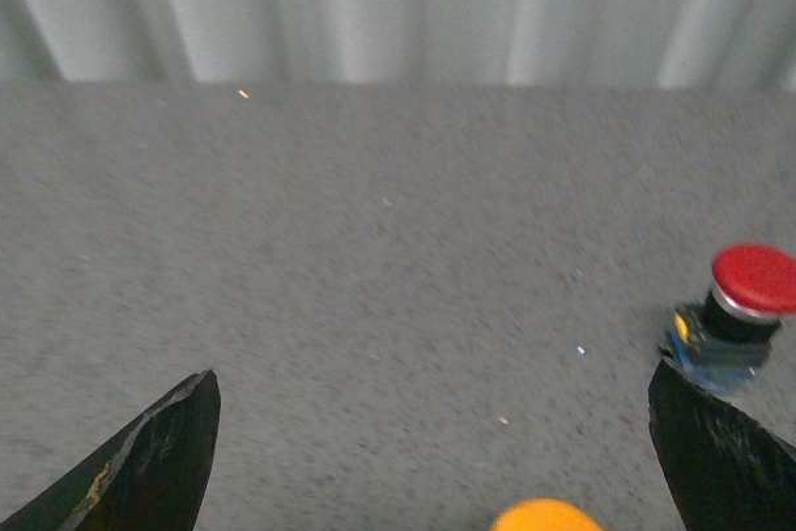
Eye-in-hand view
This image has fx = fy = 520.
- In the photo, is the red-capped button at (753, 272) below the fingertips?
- No.
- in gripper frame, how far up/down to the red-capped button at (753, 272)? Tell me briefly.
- The gripper should go 4.2 cm down.
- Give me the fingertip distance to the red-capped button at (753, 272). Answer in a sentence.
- Right now, the red-capped button at (753, 272) is 19.1 cm from the gripper tips.
